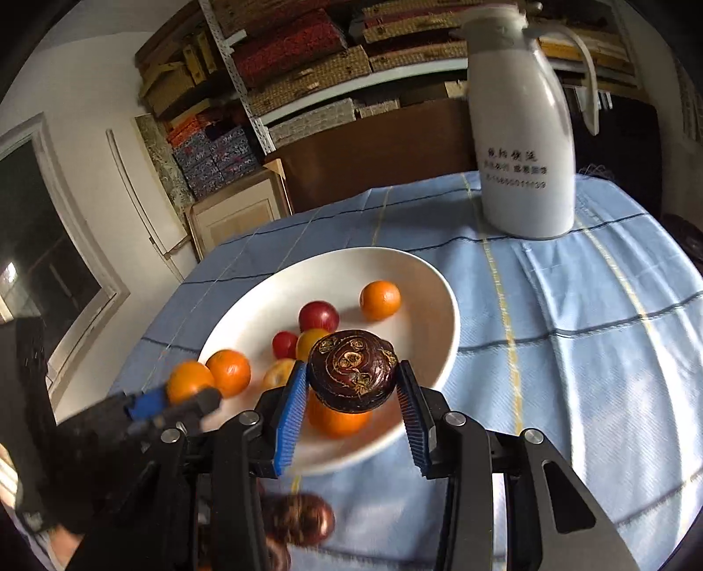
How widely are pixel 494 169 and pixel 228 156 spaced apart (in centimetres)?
134.6

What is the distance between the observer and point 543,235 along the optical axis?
0.271 meters

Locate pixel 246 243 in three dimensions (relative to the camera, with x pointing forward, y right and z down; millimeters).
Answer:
(575, -245, -127)

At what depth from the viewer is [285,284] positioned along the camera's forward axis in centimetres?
33.0

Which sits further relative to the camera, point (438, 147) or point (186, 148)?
point (186, 148)

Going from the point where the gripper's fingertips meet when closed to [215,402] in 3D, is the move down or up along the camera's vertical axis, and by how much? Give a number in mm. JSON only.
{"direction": "down", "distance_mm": 29}

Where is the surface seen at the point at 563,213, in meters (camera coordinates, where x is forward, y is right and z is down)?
(0.248, 0.260, -0.106)

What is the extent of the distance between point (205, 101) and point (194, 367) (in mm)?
1585

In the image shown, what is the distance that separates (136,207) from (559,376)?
1.614 meters

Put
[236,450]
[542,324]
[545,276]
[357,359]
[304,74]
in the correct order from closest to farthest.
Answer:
[236,450] < [357,359] < [542,324] < [545,276] < [304,74]

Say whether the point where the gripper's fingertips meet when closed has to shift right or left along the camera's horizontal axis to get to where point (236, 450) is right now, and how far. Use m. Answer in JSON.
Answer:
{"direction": "left", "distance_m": 0.033}

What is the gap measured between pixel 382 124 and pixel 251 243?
0.746m

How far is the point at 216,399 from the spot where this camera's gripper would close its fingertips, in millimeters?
95

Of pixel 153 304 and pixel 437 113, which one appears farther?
pixel 153 304

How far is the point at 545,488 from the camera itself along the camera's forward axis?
42mm

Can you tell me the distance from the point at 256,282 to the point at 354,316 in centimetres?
21.9

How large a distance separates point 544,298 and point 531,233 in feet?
0.368

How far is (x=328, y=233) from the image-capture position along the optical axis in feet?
1.529

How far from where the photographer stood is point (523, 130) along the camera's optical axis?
0.207 metres

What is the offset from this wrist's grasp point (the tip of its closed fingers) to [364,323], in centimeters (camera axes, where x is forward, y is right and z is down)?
(13.3, 0.9, -1.4)

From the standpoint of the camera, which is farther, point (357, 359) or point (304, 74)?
point (304, 74)

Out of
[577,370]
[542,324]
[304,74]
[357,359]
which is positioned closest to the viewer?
[357,359]

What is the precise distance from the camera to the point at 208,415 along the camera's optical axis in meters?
0.142

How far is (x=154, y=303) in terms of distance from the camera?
1122 mm

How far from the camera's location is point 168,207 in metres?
1.187

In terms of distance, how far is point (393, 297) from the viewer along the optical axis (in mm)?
240

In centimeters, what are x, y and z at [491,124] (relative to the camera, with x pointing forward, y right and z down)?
(23.3, 15.8, -20.0)
